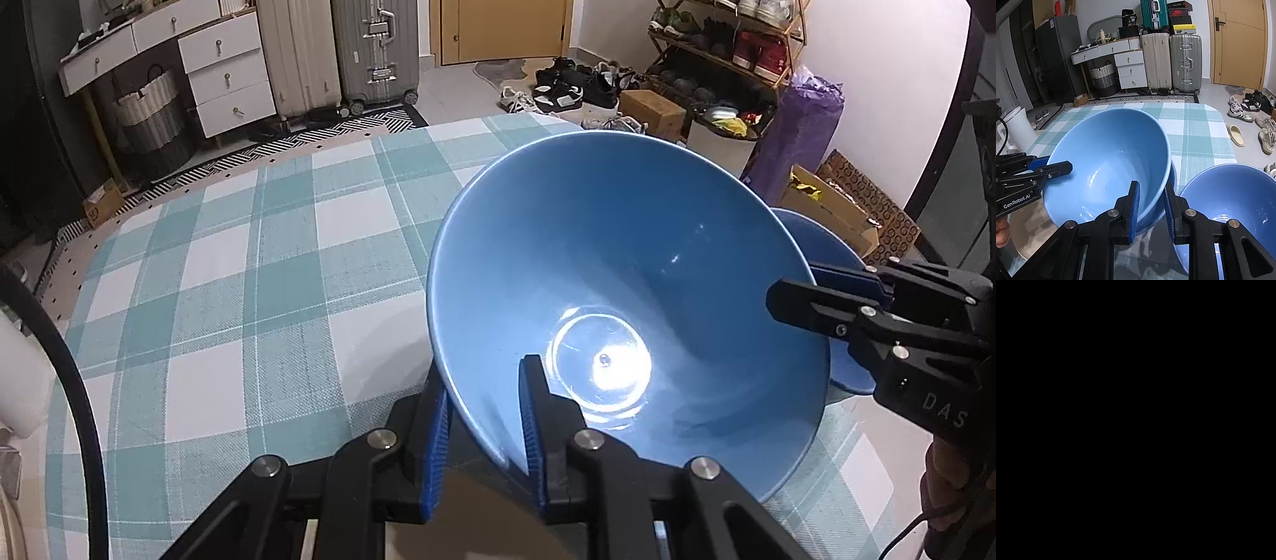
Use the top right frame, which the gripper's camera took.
Give me the depth of the silver ribbed suitcase at 1186,63.
[a] 2.94 m [b] 1.53 m [c] 0.80 m [d] 0.42 m

[b] 1.53 m

Not the pixel distance, the real one: how far is the cream suitcase at 1157,61 from the silver ribbed suitcase at 1186,63?
[a] 0.36 m [b] 0.76 m

[a] 0.36 m

Can you tell how far the point at 1237,137 is from the camera?
[a] 1.79 m [b] 3.23 m [c] 5.83 m [d] 0.99 m

[d] 0.99 m

The point at 1094,44: less than 0.9 m from camera?
[a] Yes [b] No

[b] No

Has the point at 1185,61 got more than 3.4 m of space between it and the camera?
[a] No [b] Yes

[a] No

what is distance of the cream suitcase at 1157,61 to the camera
[a] 3.41 m [b] 0.37 m [c] 0.78 m [d] 1.63 m

[d] 1.63 m

